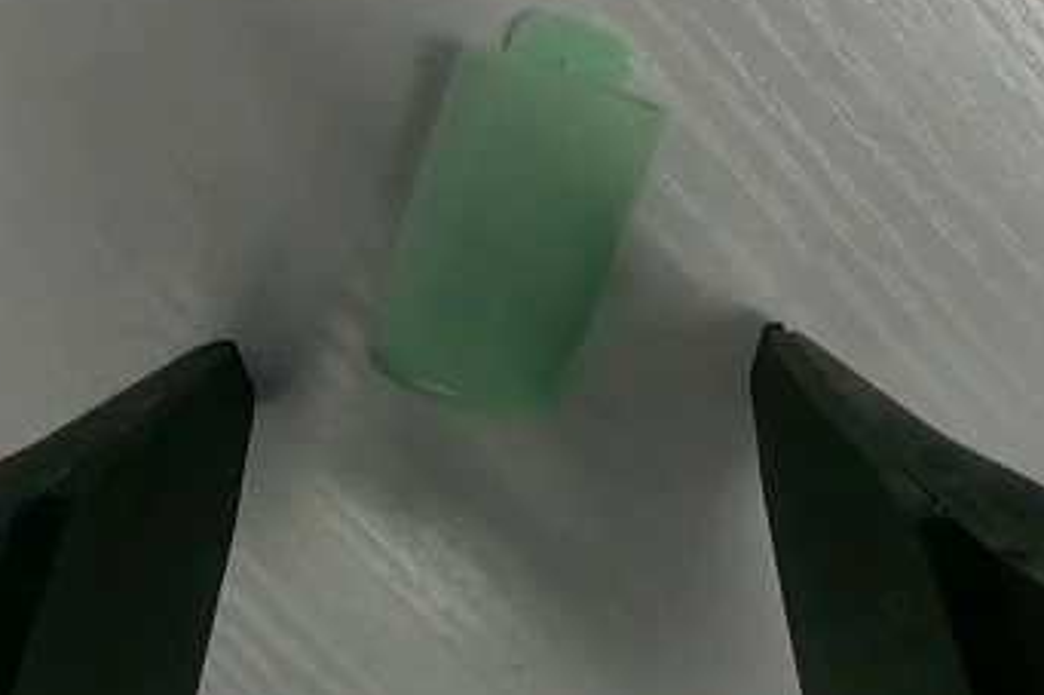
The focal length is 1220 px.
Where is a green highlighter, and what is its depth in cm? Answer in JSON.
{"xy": [546, 139], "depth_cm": 13.8}
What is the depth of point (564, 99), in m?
0.138
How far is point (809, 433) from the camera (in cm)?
12.2
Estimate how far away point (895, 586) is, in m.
0.093
